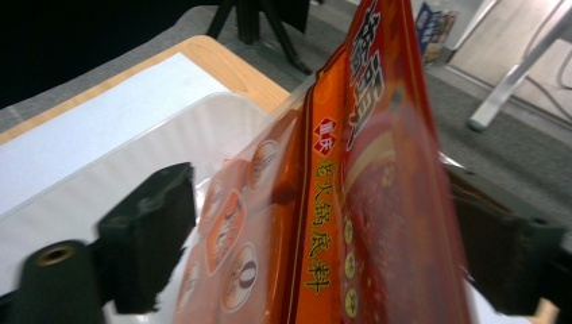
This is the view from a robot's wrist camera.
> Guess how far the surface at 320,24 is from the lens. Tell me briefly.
1587 mm from the camera.
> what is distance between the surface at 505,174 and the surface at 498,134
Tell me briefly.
It comes to 197 mm.
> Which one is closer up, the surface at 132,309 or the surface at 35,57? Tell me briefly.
The surface at 132,309 is the nearer one.
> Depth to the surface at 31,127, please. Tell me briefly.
The depth is 339 mm.
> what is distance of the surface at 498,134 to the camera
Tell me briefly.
It's roughly 1192 mm from the lens.
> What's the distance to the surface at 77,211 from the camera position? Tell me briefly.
211 mm.
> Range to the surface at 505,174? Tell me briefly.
1090 mm, roughly.
